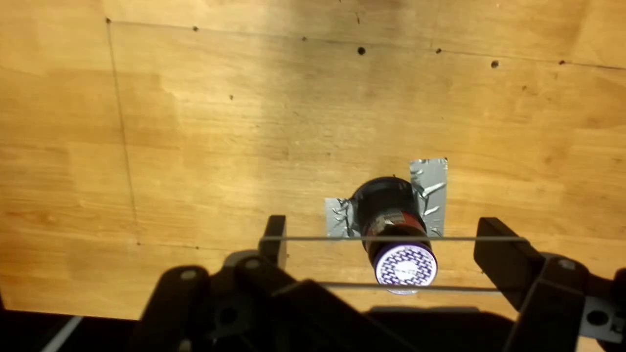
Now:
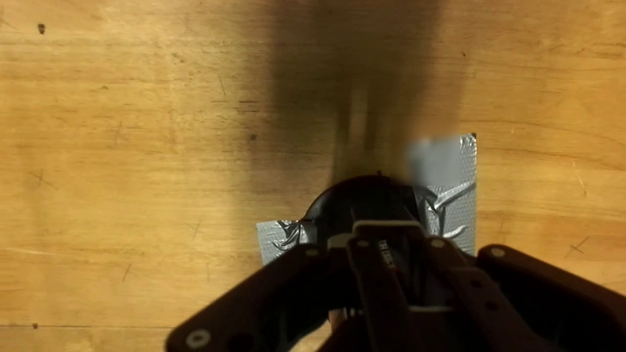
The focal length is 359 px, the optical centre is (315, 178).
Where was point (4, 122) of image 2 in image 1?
[203, 140]
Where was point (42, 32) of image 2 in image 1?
[231, 99]
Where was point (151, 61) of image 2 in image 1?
[282, 114]
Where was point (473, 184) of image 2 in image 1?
[445, 184]
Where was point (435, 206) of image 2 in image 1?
[423, 195]
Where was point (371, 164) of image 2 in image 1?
[390, 170]
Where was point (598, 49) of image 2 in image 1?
[513, 118]
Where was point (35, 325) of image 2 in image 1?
[197, 247]
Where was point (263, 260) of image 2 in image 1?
[326, 219]
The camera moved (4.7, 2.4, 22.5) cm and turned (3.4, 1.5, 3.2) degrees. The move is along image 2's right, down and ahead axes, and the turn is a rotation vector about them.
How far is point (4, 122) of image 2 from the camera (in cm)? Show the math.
In image 1: (203, 140)
Lens distortion: small
Without the rotation = (203, 140) rotated by (-3.4, -1.5, -3.2) degrees = (192, 168)
Disparity in x = 192 - 4 = 188 px
Pixels from centre = 192 - 315 = -123 px
Depth = (focal length * move right - pixels from centre * move ahead) / disparity = (359 * 4.7 - (-123) * 22.5) / 188 = (1687.3 - (-2767.5)) / 188 = 4454.8 / 188 = 23.7 cm
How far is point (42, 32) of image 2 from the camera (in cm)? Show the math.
In image 1: (231, 99)
Lens distortion: small
Without the rotation = (231, 99) rotated by (-3.4, -1.5, -3.2) degrees = (218, 126)
Disparity in x = 218 - 42 = 176 px
Pixels from centre = 218 - 315 = -97 px
Depth = (focal length * move right - pixels from centre * move ahead) / disparity = (359 * 4.7 - (-97) * 22.5) / 176 = (1687.3 - (-2182.5)) / 176 = 3869.8 / 176 = 22.0 cm
